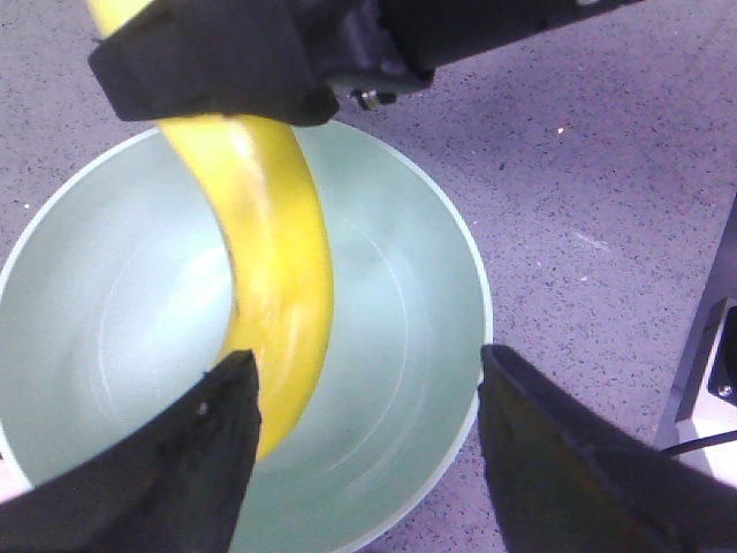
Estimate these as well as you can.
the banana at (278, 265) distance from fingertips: 3 in
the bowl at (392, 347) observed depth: 12 in
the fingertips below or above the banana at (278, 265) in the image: Below
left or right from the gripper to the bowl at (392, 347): Right
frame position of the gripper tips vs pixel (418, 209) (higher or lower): Lower
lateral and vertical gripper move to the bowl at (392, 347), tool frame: Right by 1 in and down by 3 in
